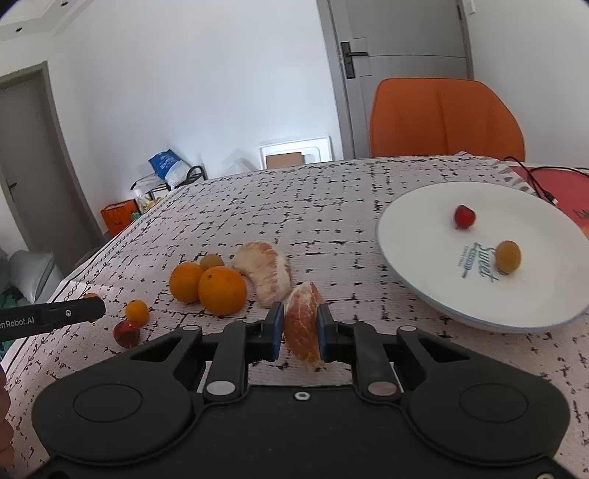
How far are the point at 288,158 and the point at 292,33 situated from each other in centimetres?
82.2

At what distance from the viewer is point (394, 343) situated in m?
0.084

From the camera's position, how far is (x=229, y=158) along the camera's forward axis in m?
1.820

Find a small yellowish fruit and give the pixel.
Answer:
[211,261]

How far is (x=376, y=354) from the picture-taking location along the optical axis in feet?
0.239

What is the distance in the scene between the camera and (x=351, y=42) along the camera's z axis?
1.260 m

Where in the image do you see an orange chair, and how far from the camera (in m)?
[445, 118], 0.646 m

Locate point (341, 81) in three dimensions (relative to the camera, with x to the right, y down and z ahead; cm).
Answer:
(22.4, -95.0, 140.2)

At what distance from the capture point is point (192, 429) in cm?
4.2

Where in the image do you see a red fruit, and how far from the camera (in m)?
(464, 216), 0.239 m

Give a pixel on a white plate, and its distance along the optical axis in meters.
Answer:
(423, 265), 0.214 meters

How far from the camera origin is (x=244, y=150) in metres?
1.769

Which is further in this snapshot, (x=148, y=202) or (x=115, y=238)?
(x=148, y=202)

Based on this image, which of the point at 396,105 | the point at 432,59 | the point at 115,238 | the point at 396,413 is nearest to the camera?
the point at 396,413

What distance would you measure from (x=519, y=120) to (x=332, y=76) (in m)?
1.060

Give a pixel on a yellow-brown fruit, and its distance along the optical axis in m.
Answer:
[508,257], 0.179 m

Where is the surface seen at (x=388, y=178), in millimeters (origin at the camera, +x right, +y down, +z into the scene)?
(126, -96, 385)

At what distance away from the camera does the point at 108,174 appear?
2042mm

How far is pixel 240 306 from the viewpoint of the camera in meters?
0.212

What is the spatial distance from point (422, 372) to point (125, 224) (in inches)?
102.73

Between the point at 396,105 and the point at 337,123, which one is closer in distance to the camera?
the point at 396,105

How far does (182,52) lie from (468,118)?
1790 millimetres
